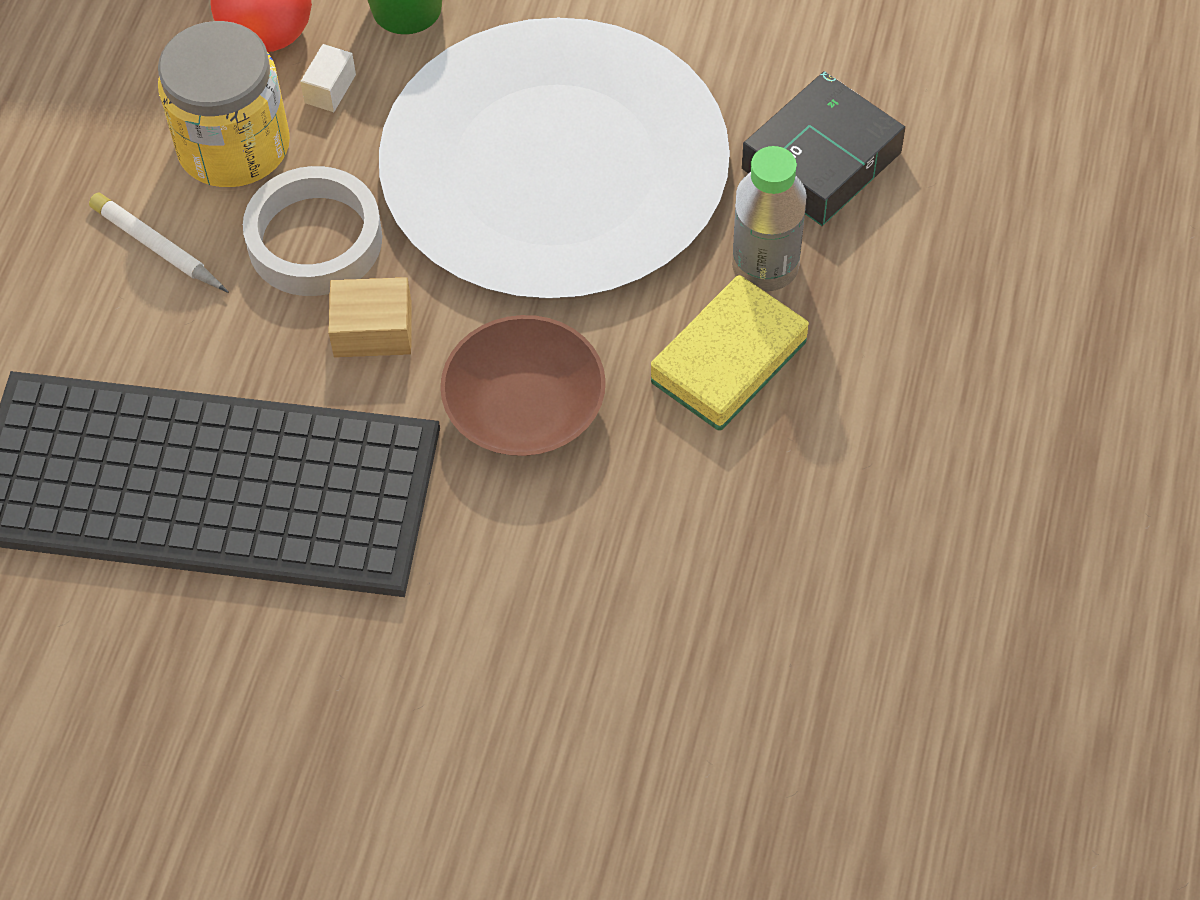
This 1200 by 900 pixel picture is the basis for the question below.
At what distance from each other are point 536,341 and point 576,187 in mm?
143

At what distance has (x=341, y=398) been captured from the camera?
1.556 m

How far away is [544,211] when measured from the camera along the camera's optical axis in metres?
1.629

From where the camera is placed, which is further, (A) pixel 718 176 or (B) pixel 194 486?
(A) pixel 718 176

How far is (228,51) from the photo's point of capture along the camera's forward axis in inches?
62.55

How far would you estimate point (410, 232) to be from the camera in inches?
63.20

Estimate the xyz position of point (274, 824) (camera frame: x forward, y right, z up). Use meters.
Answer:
(1.400, -0.202, -0.233)

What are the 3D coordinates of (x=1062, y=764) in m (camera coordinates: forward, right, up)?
(1.412, 0.290, -0.197)

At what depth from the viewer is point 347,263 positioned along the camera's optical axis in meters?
1.584

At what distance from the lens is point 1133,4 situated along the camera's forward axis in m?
1.723

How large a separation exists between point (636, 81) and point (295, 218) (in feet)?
0.898

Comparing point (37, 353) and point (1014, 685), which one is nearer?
point (1014, 685)

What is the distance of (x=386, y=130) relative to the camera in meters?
1.652

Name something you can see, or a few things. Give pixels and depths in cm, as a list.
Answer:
- bowl (523, 385): 155.4 cm
- marker (153, 240): 161.1 cm

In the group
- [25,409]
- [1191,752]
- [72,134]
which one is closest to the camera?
[1191,752]

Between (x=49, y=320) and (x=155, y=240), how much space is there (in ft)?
0.308

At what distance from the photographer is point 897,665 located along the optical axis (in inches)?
57.00

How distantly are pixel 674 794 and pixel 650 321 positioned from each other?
353 millimetres
